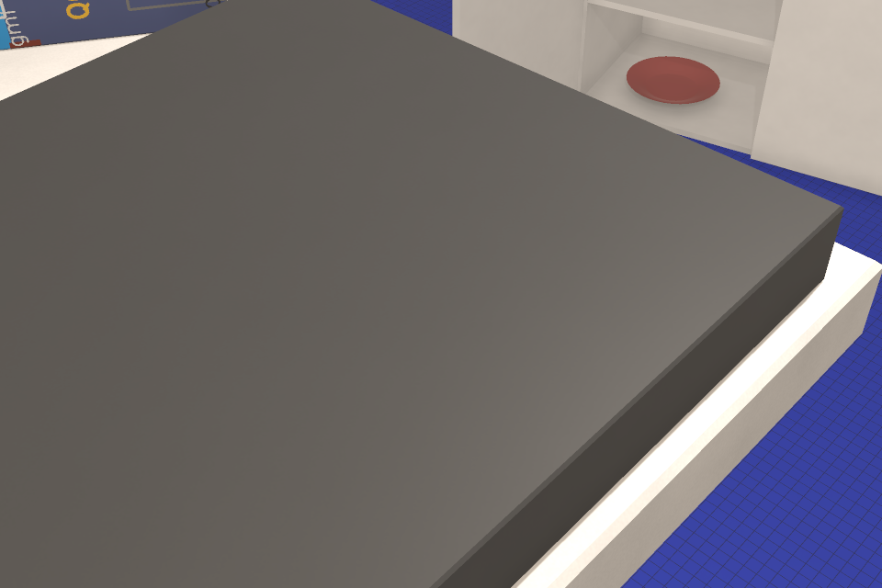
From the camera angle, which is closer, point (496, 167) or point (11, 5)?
point (496, 167)

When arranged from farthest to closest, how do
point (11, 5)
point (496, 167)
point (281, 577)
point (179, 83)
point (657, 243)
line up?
point (11, 5) → point (179, 83) → point (496, 167) → point (657, 243) → point (281, 577)

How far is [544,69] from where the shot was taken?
193.5 centimetres

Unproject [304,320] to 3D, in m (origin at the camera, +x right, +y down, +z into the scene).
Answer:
(-0.032, 0.006, 0.259)

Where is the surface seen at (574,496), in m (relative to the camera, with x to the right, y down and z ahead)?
(0.028, 0.043, 0.237)

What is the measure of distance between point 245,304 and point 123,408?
0.130 feet

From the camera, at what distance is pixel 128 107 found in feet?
1.08

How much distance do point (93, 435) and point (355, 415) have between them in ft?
0.18

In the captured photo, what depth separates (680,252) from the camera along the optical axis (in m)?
0.28

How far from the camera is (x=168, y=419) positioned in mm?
236

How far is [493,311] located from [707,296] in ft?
0.17

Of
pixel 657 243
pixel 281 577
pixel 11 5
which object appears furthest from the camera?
pixel 11 5

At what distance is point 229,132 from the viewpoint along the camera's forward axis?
319 millimetres

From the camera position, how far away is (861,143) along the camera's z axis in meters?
1.82

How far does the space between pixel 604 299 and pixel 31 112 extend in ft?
0.59

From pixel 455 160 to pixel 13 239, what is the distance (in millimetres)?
117

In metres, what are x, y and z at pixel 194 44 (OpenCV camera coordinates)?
(-0.079, -0.080, 0.358)

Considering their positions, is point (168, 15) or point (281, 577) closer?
point (281, 577)

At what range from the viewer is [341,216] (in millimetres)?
289

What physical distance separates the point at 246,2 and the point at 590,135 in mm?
137

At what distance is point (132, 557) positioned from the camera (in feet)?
0.69

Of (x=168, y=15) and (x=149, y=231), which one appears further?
(x=168, y=15)

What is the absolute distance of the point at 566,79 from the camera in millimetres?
2009
